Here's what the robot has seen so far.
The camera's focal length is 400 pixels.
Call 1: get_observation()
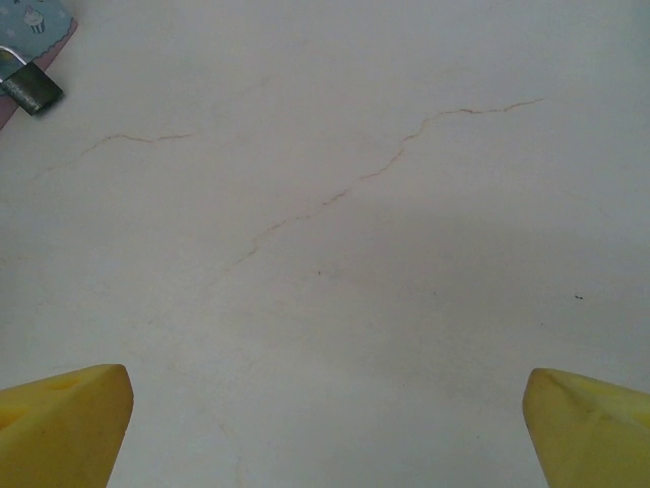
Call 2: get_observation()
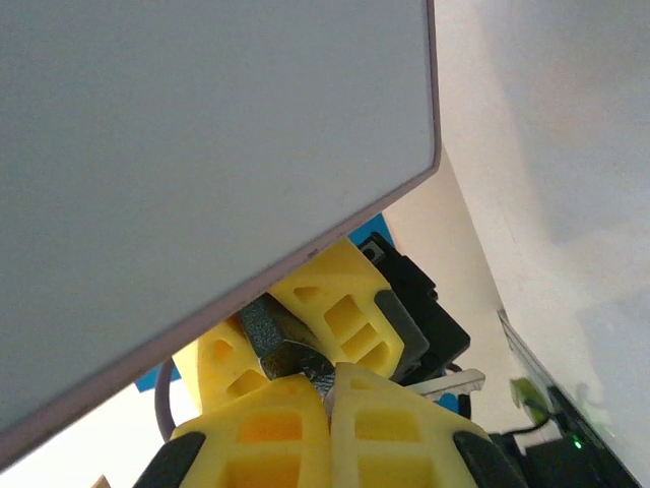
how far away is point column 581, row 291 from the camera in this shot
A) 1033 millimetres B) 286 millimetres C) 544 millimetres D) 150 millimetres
B
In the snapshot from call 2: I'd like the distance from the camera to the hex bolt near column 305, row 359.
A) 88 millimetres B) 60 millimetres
A
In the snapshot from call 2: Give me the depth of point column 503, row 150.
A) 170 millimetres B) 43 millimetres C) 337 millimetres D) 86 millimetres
C
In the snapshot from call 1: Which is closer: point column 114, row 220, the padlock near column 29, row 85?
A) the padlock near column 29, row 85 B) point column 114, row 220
B
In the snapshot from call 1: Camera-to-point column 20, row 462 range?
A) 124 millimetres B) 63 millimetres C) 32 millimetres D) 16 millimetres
B
